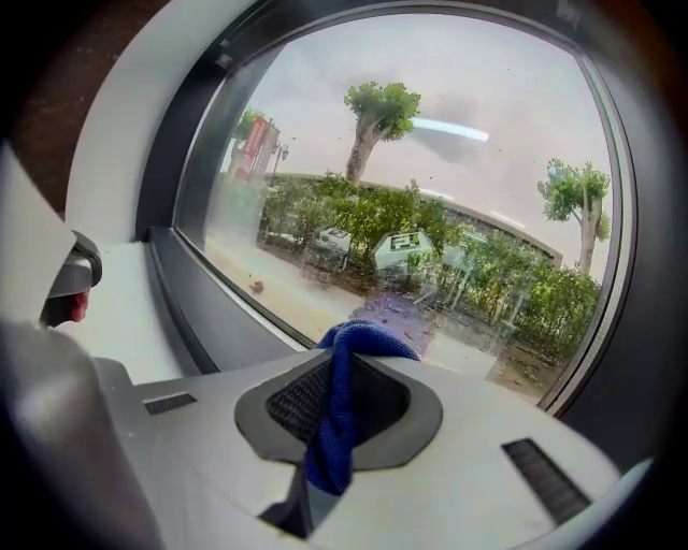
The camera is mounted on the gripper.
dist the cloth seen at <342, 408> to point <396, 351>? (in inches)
About 2.1 inches.
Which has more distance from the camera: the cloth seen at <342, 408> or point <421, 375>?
The cloth seen at <342, 408>.
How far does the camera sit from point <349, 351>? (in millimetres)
About 96 millimetres.
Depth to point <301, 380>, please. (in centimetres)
About 6.4 centimetres.
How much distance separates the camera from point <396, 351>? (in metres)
About 0.093 metres.
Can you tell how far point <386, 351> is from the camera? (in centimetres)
About 9.4 centimetres.
